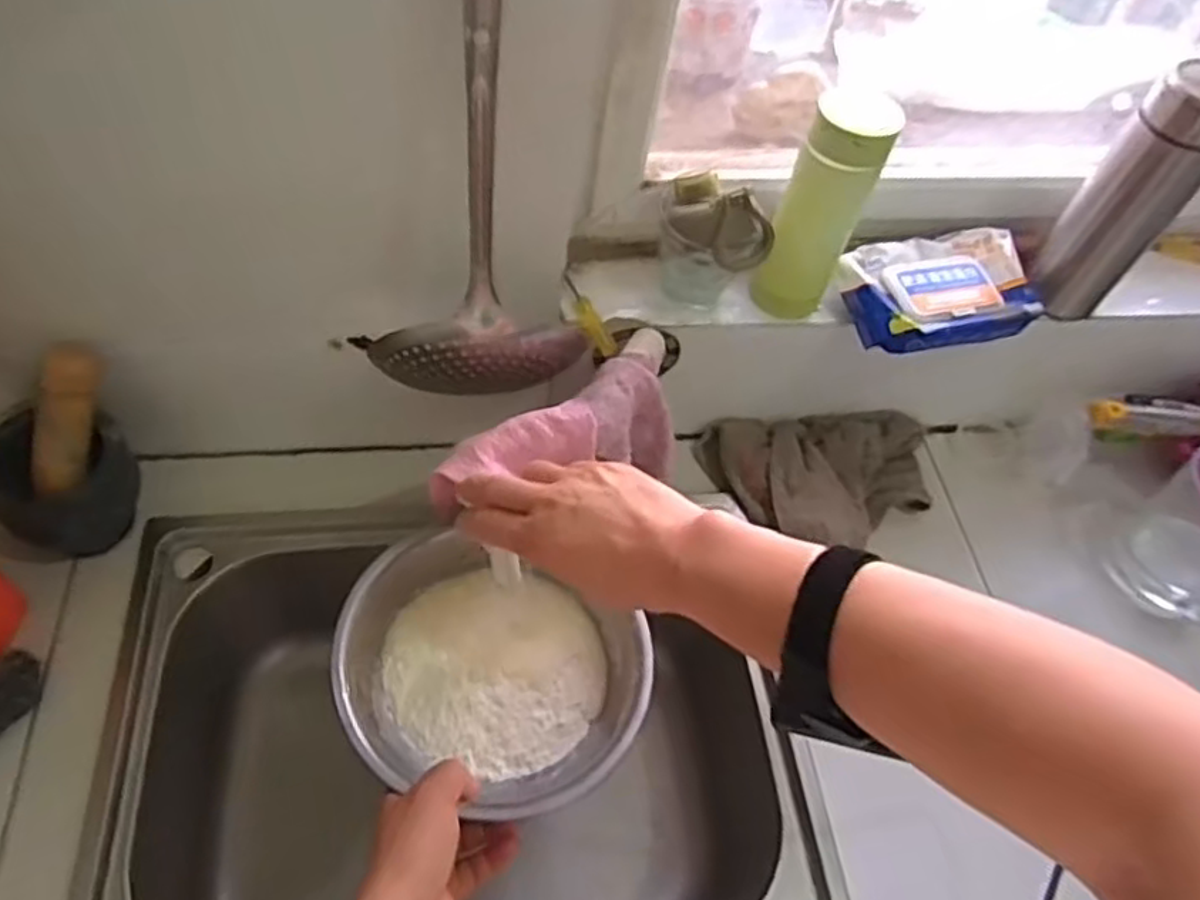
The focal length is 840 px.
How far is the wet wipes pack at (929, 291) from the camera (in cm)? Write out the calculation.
Opposite edges: (843, 305), (1028, 279)
Actual size ≈ 16.2 cm
Apparent size = √((1028 - 843)² + (305 - 279)²) = 187 px
Distance from the camera = focal length × actual size / apparent size = 840 × 16.2 / 187 = 72.8 cm
